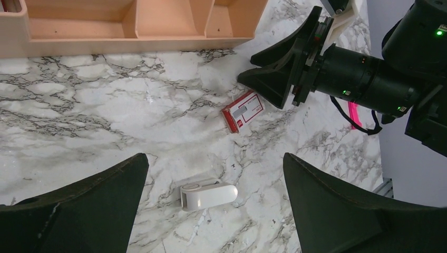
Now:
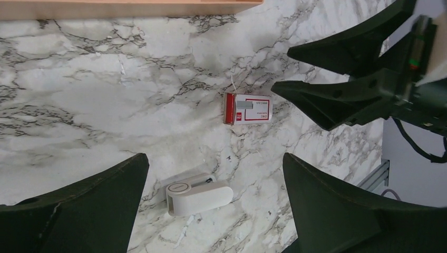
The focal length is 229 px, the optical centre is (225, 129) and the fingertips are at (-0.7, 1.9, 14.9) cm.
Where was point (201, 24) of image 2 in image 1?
[207, 56]
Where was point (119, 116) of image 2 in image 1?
[144, 125]
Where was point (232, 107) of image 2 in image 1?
[232, 118]
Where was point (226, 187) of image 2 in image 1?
[232, 185]
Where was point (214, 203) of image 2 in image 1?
[221, 200]
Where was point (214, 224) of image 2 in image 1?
[222, 227]
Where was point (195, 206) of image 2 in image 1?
[205, 202]
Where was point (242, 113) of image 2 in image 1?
[241, 119]
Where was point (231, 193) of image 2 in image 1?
[236, 192]
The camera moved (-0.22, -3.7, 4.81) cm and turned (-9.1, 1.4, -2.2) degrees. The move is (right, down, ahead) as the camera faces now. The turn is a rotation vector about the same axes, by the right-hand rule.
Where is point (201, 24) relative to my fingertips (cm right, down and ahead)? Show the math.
Same point in image 1: (207, 56)
Lens distortion: small
With the camera's turn undone = (207, 56) rotated by (9.1, -1.4, 2.2) degrees = (204, 12)
Parallax in y = 12 - 24 = -12 px
Pixels from centre = 12 - 129 = -117 px
Depth = (focal length * move down - pixels from centre * move ahead) / parallax = (229 * (-3.7) - (-117) * 4.81) / (-12) = (-847.3 - (-562.77)) / (-12) = -284.53 / (-12) = 23.7 cm
Right of the camera = (x - centre x) * depth / focal length = (201 - 225) * 23.7 / 229 = -2.5 cm
Down from the camera = (y - centre y) * depth / focal length = (24 - 129) * 23.7 / 229 = -10.9 cm
Offset = (right, down, depth) - fingertips = (-2.5, -10.9, 23.7) - (-0.7, 1.9, 14.9) = (-1.8, -12.8, 8.8) cm
Between the fingers? no
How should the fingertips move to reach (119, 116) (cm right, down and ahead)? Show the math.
Same point in image 1: (144, 125)
Lens distortion: small
With the camera's turn undone = (144, 125) rotated by (9.1, -1.4, 2.2) degrees = (137, 85)
Parallax in y = 85 - 116 = -31 px
Pixels from centre = 85 - 129 = -44 px
Depth = (focal length * move down - pixels from centre * move ahead) / parallax = (229 * (-3.7) - (-44) * 4.81) / (-31) = (-847.3 - (-211.64)) / (-31) = -635.66 / (-31) = 20.5 cm
Right of the camera = (x - centre x) * depth / focal length = (119 - 225) * 20.5 / 229 = -9.5 cm
Down from the camera = (y - centre y) * depth / focal length = (116 - 129) * 20.5 / 229 = -1.2 cm
Offset = (right, down, depth) - fingertips = (-9.5, -1.2, 20.5) - (-0.7, 1.9, 14.9) = (-8.8, -3.1, 5.6) cm
Between the fingers? no
